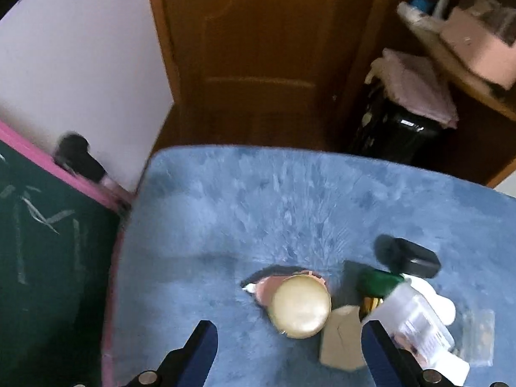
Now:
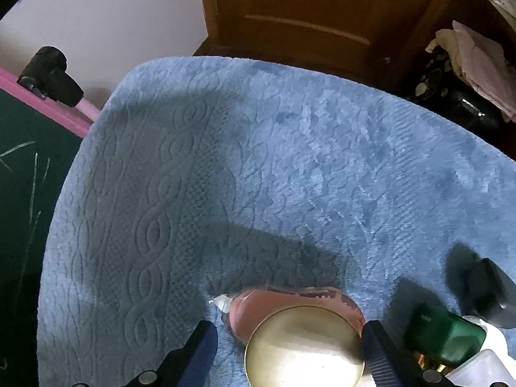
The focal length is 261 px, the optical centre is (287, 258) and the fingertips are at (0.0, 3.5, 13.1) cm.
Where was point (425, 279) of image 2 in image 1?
[361, 259]
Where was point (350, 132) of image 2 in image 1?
[302, 185]
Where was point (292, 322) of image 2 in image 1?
[288, 285]
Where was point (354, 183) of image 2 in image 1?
[309, 215]
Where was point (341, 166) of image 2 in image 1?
[300, 207]
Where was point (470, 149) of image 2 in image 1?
[383, 173]
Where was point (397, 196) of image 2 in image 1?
[335, 216]
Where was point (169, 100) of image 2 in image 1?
[193, 181]
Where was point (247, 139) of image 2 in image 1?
[246, 200]
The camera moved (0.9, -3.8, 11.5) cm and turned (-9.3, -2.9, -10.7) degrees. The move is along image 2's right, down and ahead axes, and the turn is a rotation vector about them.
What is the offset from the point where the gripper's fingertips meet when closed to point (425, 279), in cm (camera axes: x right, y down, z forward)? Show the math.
Same point in image 1: (361, 259)
Lens distortion: large, but it has little effect on this depth
Corrected for the turn = (361, 259) rotated by (9.3, 2.9, 10.7) degrees = (379, 232)
Shift in y = 232 - 279 = -47 px
Pixels from centre = 232 - 258 = -26 px
Depth = (focal length * move down - pixels from centre * move ahead) / shift = (261 * (-3.8) - (-26) * 11.5) / (-47) = (-991.8 - (-299)) / (-47) = -692.8 / (-47) = 14.7 cm
Right of the camera: about 8.7 cm
Down from the camera: about 1.3 cm
From the fingertips = (right, down, depth) - fingertips = (8.7, 1.3, 14.7) - (0.0, 3.5, 13.1) = (8.7, -2.2, 1.6) cm
Would the fingertips close on that exact spot? no
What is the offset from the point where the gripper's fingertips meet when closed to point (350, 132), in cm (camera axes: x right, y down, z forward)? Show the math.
Same point in image 1: (302, 185)
Lens distortion: too large to triangulate
Depth: about 15.0 cm
Right of the camera: about 4.1 cm
Down from the camera: about -8.1 cm
From the fingertips = (right, down, depth) - fingertips = (4.1, -8.1, 15.0) - (0.0, 3.5, 13.1) = (4.1, -11.6, 1.9) cm
Would the fingertips close on that exact spot? no
